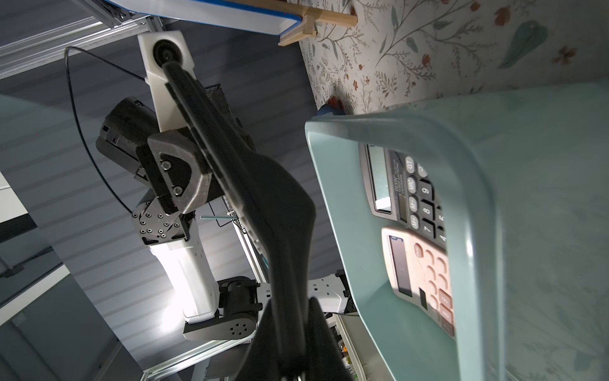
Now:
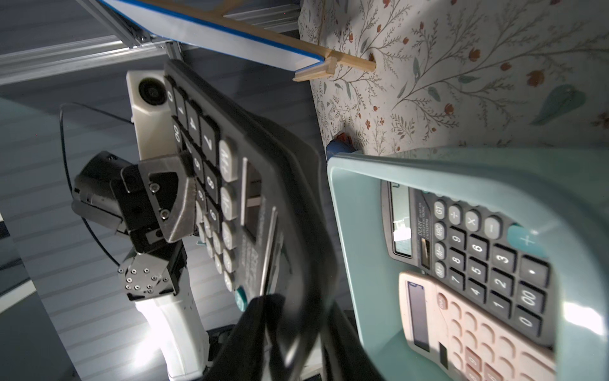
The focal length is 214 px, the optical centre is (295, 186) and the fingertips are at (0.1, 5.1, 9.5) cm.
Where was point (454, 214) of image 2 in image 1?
[420, 167]
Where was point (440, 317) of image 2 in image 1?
[418, 265]
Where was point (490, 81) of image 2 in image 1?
[462, 24]
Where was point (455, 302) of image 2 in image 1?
[429, 249]
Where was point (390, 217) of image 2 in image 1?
[370, 176]
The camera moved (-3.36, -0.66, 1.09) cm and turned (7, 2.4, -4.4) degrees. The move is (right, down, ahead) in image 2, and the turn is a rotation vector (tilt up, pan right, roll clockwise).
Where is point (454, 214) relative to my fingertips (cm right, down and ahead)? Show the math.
In image 1: (420, 167)
Lens distortion: small
Without the rotation = (420, 167) rotated by (-7, -2.4, 4.4) degrees = (408, 202)
Parallax in x = 408 − 454 = -46 px
Pixels from centre = 408 − 295 = 113 px
Depth = (focal length × move right − pixels from centre × move ahead) / parallax = (214 × (-3.36) − 113 × 1.09) / (-46) = (-719.04 − 123.17) / (-46) = -842.21 / (-46) = 18.3 cm
Right of the camera ≈ 13.7 cm
Down from the camera ≈ 2.2 cm
From the fingertips = (right, down, depth) − fingertips = (13.7, 2.2, 18.3) − (0.1, 5.1, 9.5) = (13.6, -2.9, 8.8) cm
Between the fingers? no
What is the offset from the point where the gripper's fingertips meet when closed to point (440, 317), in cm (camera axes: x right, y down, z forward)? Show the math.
In image 1: (418, 265)
Lens distortion: small
Without the rotation = (418, 265) rotated by (-7, -2.4, 4.4) degrees = (405, 303)
Parallax in x = 405 − 440 = -35 px
Pixels from centre = 405 − 295 = 110 px
Depth = (focal length × move right − pixels from centre × move ahead) / parallax = (214 × (-3.36) − 110 × 1.09) / (-35) = (-719.04 − 119.9) / (-35) = -838.94 / (-35) = 24.0 cm
Right of the camera ≈ 16.3 cm
Down from the camera ≈ 13.7 cm
From the fingertips = (right, down, depth) − fingertips = (16.3, 13.7, 24.0) − (0.1, 5.1, 9.5) = (16.2, 8.6, 14.5) cm
Between the fingers? no
